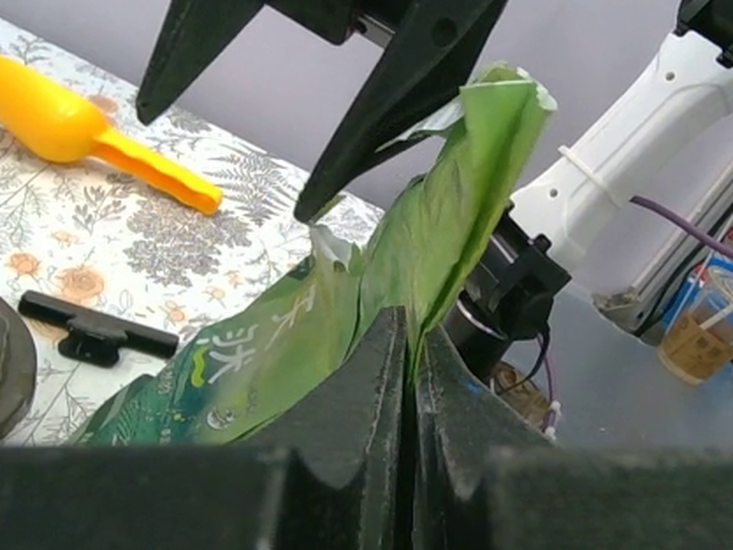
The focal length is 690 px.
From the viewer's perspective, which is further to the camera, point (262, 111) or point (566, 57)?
point (262, 111)

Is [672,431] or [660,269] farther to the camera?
[660,269]

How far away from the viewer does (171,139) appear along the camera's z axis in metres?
0.710

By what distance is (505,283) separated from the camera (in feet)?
1.708

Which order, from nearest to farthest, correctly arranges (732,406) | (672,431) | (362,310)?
1. (362,310)
2. (672,431)
3. (732,406)

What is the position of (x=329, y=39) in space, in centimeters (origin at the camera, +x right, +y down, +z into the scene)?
(-1.5, -9.7, 28.0)

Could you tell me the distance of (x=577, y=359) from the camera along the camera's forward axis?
734 mm

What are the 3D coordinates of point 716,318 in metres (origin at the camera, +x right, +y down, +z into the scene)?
(0.407, 0.051, 0.774)

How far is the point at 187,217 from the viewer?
616 mm

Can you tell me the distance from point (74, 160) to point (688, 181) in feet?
2.140

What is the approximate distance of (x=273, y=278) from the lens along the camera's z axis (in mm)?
600

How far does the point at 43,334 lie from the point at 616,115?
0.423m

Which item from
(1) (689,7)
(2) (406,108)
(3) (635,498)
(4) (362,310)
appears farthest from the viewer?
(1) (689,7)

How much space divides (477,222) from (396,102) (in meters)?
0.112

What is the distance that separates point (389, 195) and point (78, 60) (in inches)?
14.85

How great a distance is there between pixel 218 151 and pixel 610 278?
507mm

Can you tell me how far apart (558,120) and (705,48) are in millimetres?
314

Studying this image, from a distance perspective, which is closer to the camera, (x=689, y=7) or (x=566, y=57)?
(x=689, y=7)

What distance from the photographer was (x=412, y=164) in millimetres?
826

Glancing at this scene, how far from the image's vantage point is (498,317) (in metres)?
0.546

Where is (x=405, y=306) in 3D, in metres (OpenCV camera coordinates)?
(0.009, 0.007, 0.152)

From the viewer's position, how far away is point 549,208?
516 mm

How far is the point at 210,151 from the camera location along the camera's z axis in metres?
0.726
